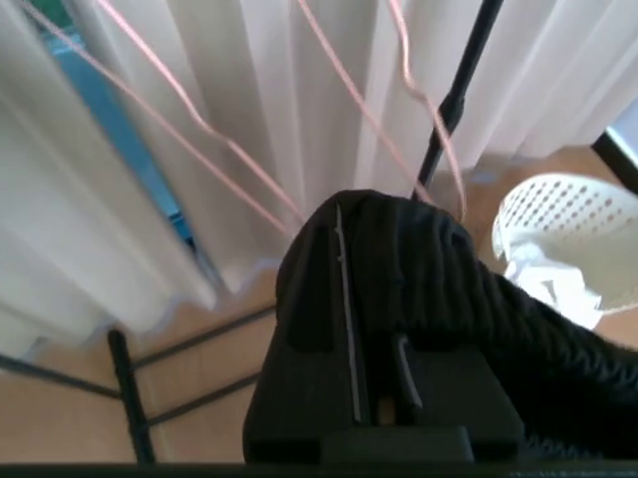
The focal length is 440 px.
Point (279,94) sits 72.7 cm from the camera.
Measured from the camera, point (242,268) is 122.2 cm away.
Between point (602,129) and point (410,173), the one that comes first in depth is point (410,173).
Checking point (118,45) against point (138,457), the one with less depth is point (118,45).
